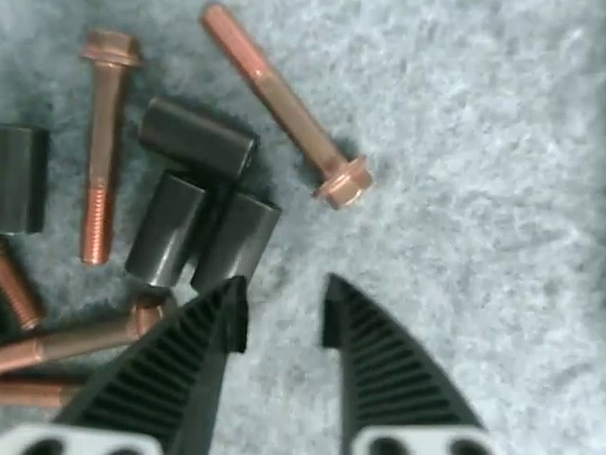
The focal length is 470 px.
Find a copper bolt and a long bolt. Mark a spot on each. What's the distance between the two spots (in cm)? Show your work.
Copper bolt: at (113, 51), depth ≈ 14.4 cm
Long bolt: at (10, 391), depth ≈ 16.0 cm
Difference in the image plane ≈ 11.6 cm
Depth difference = 16.0 − 14.4 = 1.6 cm
Total distance = √(difference in the image plane² + depth difference²) = √(11.6² + 1.6²) = 11.7 cm
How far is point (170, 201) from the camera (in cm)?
14.4
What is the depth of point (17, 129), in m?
0.145
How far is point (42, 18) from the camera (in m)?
0.157
